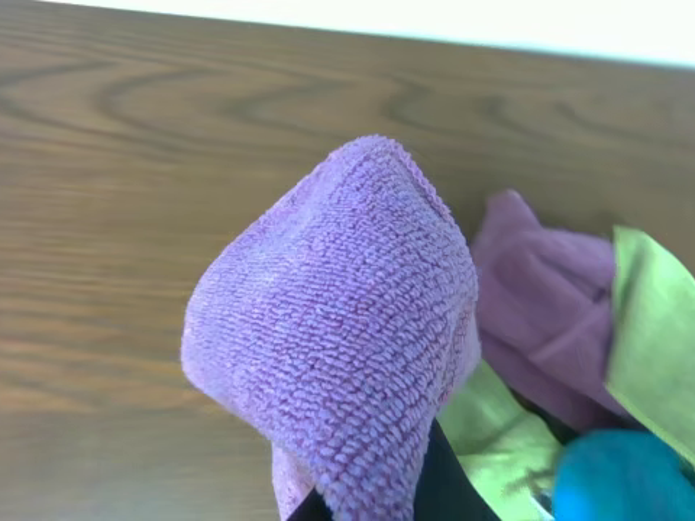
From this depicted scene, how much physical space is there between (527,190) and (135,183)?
317mm

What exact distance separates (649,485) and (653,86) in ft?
1.278

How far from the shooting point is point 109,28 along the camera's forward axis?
429 mm

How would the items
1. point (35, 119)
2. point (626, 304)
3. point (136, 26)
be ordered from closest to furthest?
point (626, 304), point (35, 119), point (136, 26)

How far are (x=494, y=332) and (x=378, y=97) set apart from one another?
0.232 meters

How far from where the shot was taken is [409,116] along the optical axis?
0.412m

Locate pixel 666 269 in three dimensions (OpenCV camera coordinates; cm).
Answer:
(21.0, 0.6, 29.1)

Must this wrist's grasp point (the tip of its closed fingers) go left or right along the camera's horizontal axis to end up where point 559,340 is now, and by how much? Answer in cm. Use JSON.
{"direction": "right", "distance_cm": 13.0}

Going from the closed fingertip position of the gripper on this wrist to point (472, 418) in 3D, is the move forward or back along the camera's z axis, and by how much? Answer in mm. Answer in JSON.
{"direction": "forward", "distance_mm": 209}

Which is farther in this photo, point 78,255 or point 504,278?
point 78,255

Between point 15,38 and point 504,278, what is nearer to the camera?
point 504,278

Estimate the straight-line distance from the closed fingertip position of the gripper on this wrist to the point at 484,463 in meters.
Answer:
0.236

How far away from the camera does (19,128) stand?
386 millimetres

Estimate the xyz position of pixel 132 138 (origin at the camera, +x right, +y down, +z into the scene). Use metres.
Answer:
(-0.170, -0.098, 0.388)

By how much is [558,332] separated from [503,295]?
42 millimetres

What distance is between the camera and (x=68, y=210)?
36.2 cm

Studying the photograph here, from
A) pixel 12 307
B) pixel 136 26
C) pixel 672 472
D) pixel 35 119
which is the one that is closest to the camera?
pixel 672 472

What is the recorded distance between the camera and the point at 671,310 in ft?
0.912

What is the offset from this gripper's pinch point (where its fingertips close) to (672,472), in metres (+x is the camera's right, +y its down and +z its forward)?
(0.170, 0.082, 0.147)

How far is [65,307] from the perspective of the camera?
1.103 ft

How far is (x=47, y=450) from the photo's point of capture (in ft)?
0.995

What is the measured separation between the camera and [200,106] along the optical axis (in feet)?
1.324

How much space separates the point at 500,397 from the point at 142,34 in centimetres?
42.6

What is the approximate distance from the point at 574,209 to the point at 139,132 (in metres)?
0.366

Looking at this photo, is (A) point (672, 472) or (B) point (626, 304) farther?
(B) point (626, 304)

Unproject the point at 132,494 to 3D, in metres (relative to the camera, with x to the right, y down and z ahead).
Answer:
(-0.130, 0.143, 0.296)

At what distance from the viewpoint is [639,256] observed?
298 mm
